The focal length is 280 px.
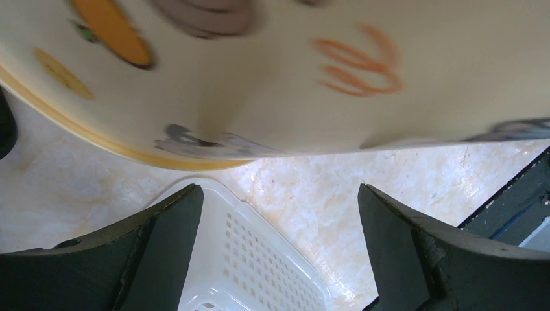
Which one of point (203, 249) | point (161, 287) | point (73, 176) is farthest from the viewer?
point (73, 176)

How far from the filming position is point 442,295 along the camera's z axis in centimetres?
7.2

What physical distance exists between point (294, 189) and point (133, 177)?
0.159 meters

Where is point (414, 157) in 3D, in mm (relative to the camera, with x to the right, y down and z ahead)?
(169, 2, 348)

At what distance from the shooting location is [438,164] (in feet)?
1.195

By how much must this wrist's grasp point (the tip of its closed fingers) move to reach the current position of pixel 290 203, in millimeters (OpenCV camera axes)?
(12, 34, 160)

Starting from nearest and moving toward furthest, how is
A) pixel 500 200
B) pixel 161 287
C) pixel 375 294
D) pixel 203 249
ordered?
pixel 161 287 → pixel 203 249 → pixel 375 294 → pixel 500 200

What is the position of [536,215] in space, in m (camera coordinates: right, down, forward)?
(0.418, 0.098, 0.452)

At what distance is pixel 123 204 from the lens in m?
0.253

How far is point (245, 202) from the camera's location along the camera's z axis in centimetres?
28.9

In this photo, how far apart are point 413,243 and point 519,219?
19.64 inches

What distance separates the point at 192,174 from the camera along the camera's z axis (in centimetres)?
26.6

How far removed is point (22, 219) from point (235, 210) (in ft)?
0.581

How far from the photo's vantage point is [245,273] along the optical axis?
0.226 m

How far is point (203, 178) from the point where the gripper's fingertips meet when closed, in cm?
13.9

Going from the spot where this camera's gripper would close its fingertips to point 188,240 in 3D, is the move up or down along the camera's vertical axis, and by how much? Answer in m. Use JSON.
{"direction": "down", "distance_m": 0.019}

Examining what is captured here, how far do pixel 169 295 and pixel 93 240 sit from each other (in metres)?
0.043

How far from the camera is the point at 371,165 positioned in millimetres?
330

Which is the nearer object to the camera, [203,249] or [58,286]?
[58,286]

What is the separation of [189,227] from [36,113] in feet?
0.608

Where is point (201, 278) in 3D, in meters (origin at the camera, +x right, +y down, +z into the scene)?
(-0.053, 0.084, 0.189)

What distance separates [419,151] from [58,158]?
37.8 cm

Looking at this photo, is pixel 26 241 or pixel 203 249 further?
pixel 26 241

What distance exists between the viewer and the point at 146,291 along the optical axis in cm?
8.8

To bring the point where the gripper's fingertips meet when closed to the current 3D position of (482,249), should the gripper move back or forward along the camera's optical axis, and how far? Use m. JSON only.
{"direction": "back", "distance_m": 0.084}

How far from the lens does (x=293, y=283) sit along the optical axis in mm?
291
